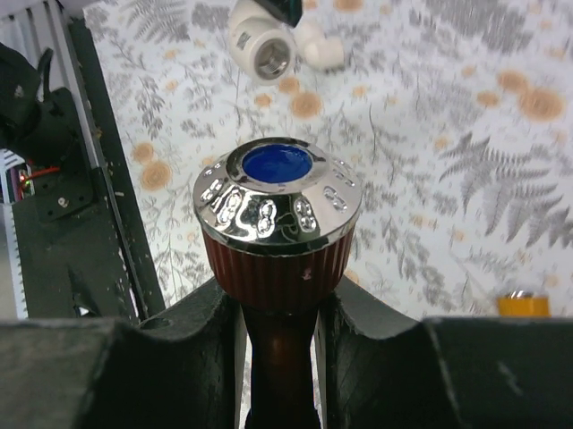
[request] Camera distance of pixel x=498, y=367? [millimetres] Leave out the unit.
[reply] 31
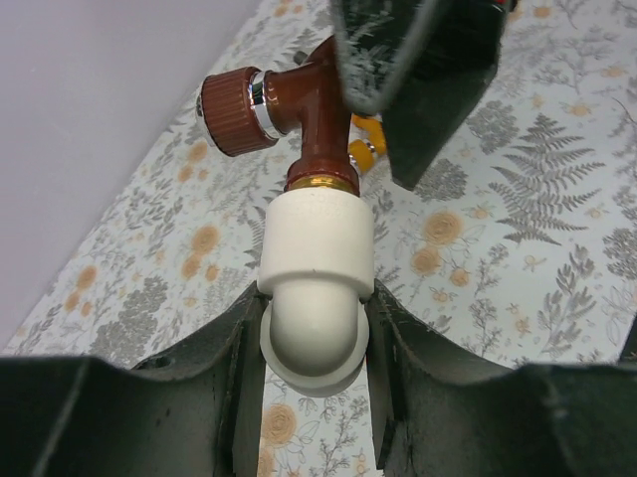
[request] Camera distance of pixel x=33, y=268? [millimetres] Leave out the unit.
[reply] 600
